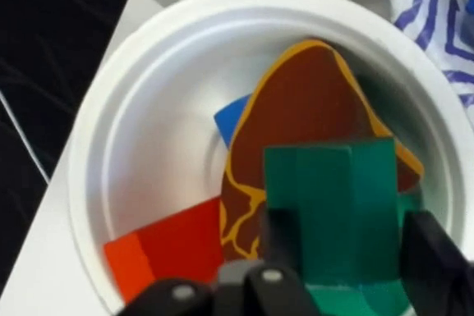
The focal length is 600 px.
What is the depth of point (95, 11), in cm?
98.1
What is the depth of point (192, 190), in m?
0.28
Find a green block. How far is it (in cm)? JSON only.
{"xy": [334, 185], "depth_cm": 16.8}
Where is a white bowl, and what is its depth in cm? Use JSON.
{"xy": [86, 172], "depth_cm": 23.0}
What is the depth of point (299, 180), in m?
0.17
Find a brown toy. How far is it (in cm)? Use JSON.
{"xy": [301, 103], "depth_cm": 21.1}
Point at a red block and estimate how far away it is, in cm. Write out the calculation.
Pixel: (181, 248)
Endpoints: (114, 279), (219, 236)
Apparent size = √((219 - 114)² + (279 - 236)²) = 113 px
Real size ≈ 4.3 cm
Depth = focal length × real size / apparent size = 600 × 4.3 / 113 = 22.8 cm
